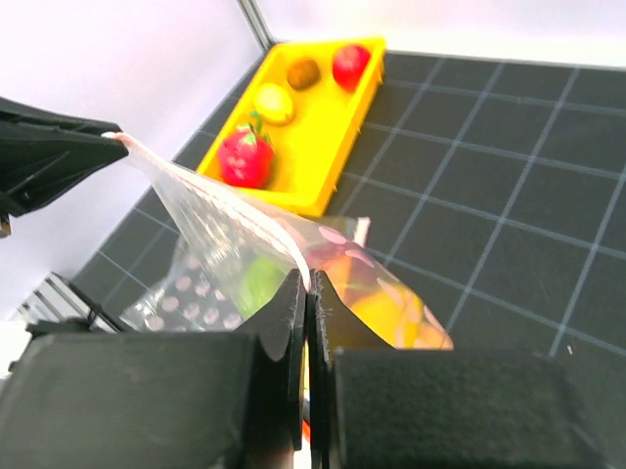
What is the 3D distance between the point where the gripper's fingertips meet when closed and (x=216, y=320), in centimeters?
45.4

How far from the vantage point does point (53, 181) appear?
0.265 meters

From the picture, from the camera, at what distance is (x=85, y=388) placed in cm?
3.2

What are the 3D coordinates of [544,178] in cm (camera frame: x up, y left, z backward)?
(7.4, -30.6, -50.5)

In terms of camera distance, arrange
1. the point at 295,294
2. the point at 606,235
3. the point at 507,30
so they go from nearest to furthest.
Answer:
the point at 295,294
the point at 606,235
the point at 507,30

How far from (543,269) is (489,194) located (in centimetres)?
12.3

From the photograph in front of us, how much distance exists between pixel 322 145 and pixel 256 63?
0.377 meters

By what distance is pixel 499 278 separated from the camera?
46.0cm

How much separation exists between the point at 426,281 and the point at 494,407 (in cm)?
47.7

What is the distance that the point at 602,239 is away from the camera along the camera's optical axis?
441 mm

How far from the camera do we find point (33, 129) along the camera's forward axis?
0.238 metres

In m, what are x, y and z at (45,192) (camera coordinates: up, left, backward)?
(0.029, 0.189, -0.266)

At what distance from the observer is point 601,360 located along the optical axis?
0.384 meters

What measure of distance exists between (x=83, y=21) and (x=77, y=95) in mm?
123

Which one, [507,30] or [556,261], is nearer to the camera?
[556,261]

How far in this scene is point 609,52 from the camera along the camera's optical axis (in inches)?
21.86

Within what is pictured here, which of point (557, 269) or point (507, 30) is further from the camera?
point (507, 30)

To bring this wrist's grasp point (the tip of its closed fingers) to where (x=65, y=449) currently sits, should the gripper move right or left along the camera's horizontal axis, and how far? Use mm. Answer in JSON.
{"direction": "left", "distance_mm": 16}

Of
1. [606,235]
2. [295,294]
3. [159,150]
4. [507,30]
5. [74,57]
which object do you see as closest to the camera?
[295,294]

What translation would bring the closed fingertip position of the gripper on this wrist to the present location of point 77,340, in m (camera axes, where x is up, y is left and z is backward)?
(0.008, 0.019, 0.115)

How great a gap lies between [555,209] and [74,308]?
77.5 centimetres

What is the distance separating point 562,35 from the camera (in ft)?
1.883

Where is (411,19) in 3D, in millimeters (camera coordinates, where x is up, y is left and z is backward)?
(393, -177, -694)

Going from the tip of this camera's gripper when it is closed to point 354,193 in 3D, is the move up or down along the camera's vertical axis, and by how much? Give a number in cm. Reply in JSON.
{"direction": "up", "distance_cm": 8.1}

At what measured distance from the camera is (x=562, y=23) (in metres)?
0.562

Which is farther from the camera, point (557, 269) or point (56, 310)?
point (56, 310)

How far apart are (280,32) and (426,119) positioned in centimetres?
49.9
